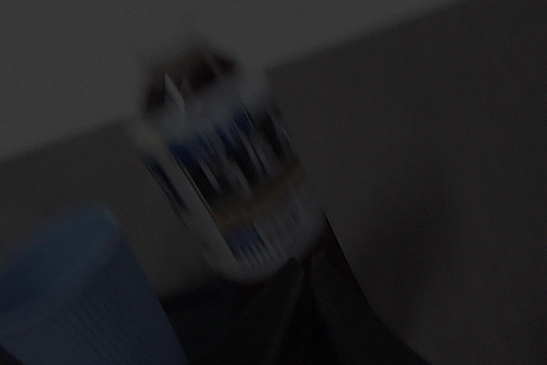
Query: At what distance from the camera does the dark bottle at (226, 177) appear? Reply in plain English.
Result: That's 20.6 cm.
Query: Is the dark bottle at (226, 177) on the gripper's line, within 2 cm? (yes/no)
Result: no
